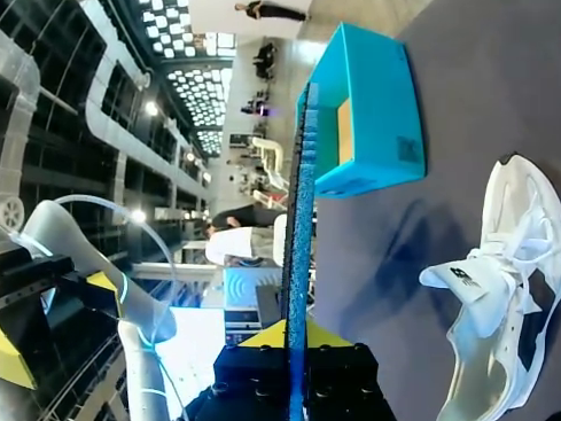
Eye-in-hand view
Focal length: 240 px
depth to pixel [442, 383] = 0.24 meters
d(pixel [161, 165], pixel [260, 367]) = 8.06 meters
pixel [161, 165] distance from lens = 6.99 meters
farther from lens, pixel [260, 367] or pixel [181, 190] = pixel [181, 190]
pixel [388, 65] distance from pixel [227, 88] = 7.26 meters
